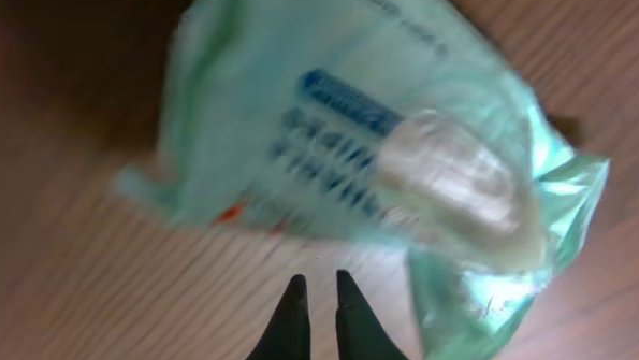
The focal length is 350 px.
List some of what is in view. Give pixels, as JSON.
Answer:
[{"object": "green packet", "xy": [380, 145]}]

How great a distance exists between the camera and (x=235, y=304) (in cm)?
12.4

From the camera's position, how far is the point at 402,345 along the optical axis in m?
0.151

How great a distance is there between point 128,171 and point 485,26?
10.2 cm

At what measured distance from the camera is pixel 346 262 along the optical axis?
0.122 metres

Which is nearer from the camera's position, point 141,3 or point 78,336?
point 141,3

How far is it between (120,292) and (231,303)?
0.120ft

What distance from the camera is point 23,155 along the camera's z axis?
8.7 centimetres

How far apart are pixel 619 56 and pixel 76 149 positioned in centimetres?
15.0

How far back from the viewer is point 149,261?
110 mm

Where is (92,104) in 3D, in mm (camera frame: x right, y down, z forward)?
(-55, -18, 83)

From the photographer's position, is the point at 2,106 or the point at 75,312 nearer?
the point at 2,106

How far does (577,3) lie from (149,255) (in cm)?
13.9

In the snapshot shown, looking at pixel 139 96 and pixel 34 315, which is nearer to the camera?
pixel 139 96

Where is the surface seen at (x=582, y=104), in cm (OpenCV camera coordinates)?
(7.9, -2.3, 10.5)

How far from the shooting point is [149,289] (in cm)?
11.5

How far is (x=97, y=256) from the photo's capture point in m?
0.105

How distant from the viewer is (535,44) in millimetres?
93
